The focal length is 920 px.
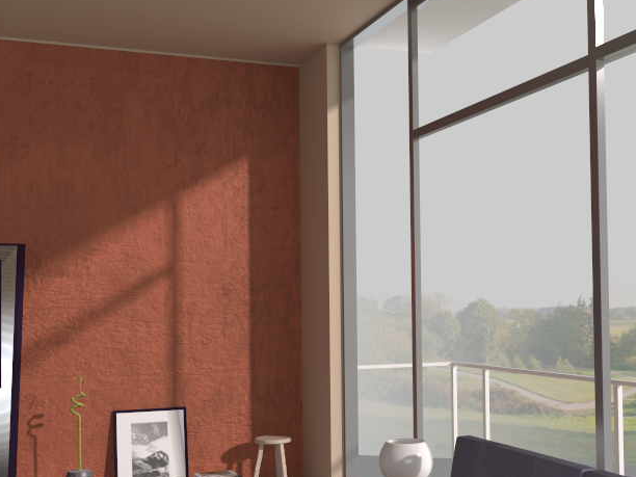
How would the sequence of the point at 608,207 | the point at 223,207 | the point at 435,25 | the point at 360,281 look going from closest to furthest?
the point at 435,25
the point at 223,207
the point at 608,207
the point at 360,281

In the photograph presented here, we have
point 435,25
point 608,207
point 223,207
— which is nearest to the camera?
point 435,25

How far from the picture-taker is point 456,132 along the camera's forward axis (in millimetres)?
22948

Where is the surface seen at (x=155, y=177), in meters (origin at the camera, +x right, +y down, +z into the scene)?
(-1.06, -0.40, 6.15)

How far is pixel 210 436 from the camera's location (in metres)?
6.14

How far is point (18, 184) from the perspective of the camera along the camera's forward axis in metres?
5.88

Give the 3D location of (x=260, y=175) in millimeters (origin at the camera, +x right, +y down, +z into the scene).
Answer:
(-391, -432, 6379)

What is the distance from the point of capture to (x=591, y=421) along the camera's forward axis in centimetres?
2130

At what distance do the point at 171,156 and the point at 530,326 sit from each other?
17130mm

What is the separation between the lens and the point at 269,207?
6.39 metres

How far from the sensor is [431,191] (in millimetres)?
23075

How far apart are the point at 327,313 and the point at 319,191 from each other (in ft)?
2.65

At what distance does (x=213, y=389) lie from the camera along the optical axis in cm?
617

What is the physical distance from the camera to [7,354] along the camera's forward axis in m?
5.37

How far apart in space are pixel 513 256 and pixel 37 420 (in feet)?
58.0

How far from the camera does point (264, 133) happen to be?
21.0 feet

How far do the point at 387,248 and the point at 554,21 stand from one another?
6.92m

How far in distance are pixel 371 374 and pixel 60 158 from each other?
18040 mm

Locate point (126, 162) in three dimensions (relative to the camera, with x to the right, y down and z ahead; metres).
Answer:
(-1.23, -0.49, 6.10)

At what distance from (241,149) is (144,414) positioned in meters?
1.87

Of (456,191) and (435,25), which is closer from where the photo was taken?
(435,25)

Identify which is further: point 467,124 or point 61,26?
point 467,124

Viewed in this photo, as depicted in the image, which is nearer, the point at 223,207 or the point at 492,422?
the point at 223,207
